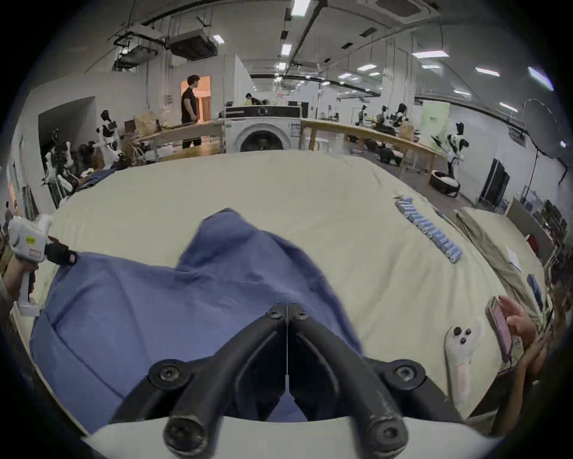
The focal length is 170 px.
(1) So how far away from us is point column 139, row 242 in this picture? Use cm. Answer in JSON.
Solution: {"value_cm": 26.9}
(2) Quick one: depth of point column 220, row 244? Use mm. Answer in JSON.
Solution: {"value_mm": 226}
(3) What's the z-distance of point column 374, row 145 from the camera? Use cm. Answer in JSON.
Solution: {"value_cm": 387.6}
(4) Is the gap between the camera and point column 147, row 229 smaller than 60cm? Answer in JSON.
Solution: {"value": true}
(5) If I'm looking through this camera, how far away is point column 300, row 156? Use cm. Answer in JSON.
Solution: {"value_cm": 77.7}
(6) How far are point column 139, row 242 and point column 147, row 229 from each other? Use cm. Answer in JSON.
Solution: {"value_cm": 4.4}
